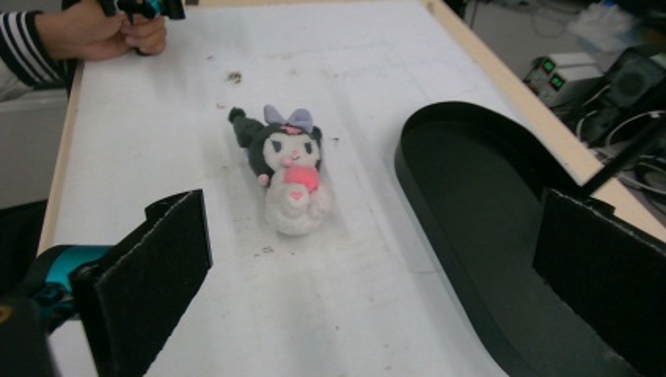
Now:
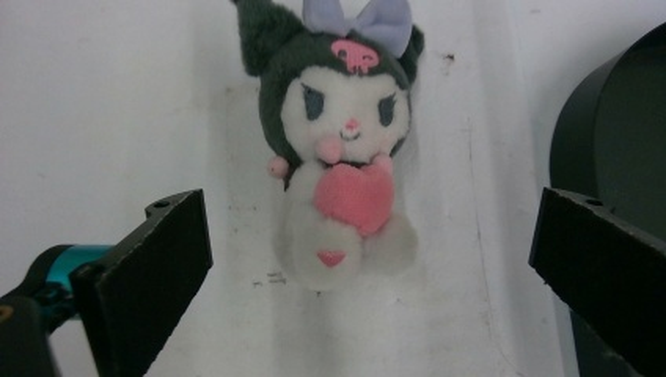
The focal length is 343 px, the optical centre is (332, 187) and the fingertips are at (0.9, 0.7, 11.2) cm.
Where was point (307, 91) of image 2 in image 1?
[273, 142]
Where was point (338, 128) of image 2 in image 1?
[289, 154]
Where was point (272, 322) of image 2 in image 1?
[269, 273]
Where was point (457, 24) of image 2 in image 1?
[336, 126]
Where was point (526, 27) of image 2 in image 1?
[368, 124]
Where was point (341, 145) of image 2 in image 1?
[292, 160]
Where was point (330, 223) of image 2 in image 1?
[293, 183]
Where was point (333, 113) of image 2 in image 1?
[286, 149]
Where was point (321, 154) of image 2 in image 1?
[283, 163]
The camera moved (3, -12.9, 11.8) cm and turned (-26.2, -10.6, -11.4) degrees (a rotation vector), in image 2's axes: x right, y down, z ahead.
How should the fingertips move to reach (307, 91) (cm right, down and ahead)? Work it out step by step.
In image 1: (273, 142)
Lens distortion: small
Without the rotation = (273, 142) rotated by (26.2, 10.6, 11.4) degrees = (362, -46)
Parallax in y = -46 − 91 = -137 px
Pixels from centre = -46 − 187 = -233 px
Depth = (focal length × move down − pixels from centre × move ahead) / parallax = (343 × (-12.9) − (-233) × 11.8) / (-137) = (-4424.7 − (-2749.4)) / (-137) = -1675.3 / (-137) = 12.2 cm
Right of the camera = (x − centre x) × depth / focal length = (307 − 332) × 12.2 / 343 = -0.9 cm
Down from the camera = (y − centre y) × depth / focal length = (91 − 187) × 12.2 / 343 = -3.4 cm
Offset = (right, down, depth) − fingertips = (-0.9, -3.4, 12.2) − (0.9, 0.7, 11.2) = (-1.8, -4.1, 1.0) cm
Between the fingers? no
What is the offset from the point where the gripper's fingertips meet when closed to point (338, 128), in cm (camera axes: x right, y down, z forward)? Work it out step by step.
In image 1: (289, 154)
Lens distortion: small
Without the rotation = (289, 154) rotated by (26.2, 10.6, 11.4) degrees = (378, -26)
Parallax in y = -26 − 128 = -154 px
Pixels from centre = -26 − 187 = -213 px
Depth = (focal length × move down − pixels from centre × move ahead) / parallax = (343 × (-12.9) − (-213) × 11.8) / (-154) = (-4424.7 − (-2513.4)) / (-154) = -1911.3 / (-154) = 12.4 cm
Right of the camera = (x − centre x) × depth / focal length = (338 − 332) × 12.4 / 343 = 0.2 cm
Down from the camera = (y − centre y) × depth / focal length = (128 − 187) × 12.4 / 343 = -2.1 cm
Offset = (right, down, depth) − fingertips = (0.2, -2.1, 12.4) − (0.9, 0.7, 11.2) = (-0.7, -2.8, 1.2) cm
Between the fingers? no
